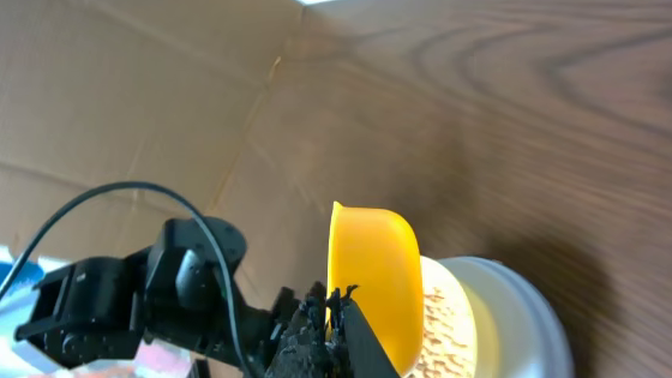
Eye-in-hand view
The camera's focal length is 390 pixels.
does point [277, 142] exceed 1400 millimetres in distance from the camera Nope.
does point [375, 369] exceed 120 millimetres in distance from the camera Nope.
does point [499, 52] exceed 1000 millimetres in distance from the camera Nope.
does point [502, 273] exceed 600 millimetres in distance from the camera Nope.
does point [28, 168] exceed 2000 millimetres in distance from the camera Nope.
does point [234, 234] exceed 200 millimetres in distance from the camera Yep.
